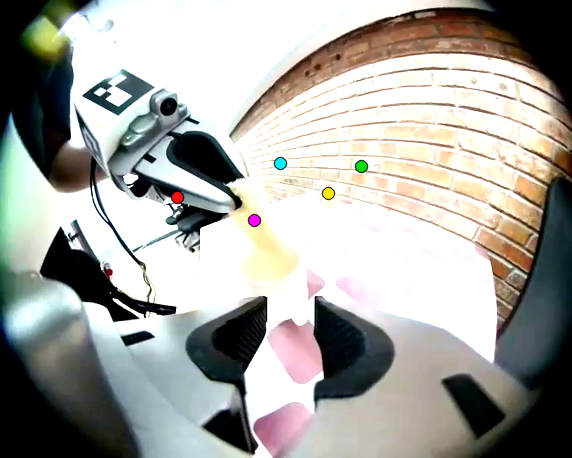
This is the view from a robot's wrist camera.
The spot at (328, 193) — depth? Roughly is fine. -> 20 inches
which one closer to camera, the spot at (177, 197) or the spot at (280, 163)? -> The spot at (177, 197)
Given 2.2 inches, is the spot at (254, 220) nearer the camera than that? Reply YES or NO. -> NO
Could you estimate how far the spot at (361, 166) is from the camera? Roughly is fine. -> 19 inches
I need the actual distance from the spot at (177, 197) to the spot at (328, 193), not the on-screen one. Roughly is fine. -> 20 inches
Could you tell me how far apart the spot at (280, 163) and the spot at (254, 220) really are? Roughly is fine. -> 40 inches
